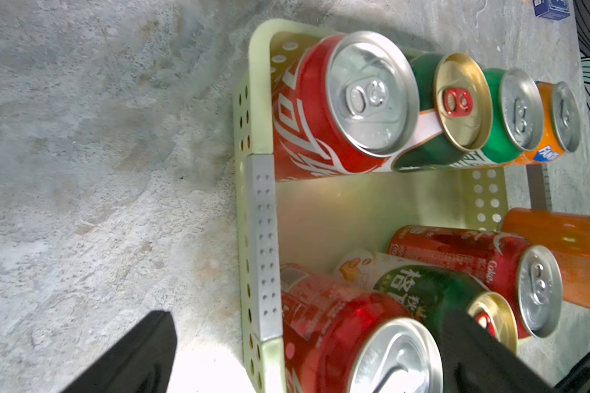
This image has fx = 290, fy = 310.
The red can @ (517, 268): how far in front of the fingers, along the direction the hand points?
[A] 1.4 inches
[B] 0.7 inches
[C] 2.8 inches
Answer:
C
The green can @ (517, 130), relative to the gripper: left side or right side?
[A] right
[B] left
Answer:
A
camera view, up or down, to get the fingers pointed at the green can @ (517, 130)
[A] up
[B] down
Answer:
A
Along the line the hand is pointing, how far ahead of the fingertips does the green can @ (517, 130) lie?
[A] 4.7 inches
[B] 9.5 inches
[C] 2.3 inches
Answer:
A
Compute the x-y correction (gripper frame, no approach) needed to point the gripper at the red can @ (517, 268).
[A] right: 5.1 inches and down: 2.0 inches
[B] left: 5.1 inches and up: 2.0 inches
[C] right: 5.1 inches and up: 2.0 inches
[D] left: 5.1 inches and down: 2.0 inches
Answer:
A
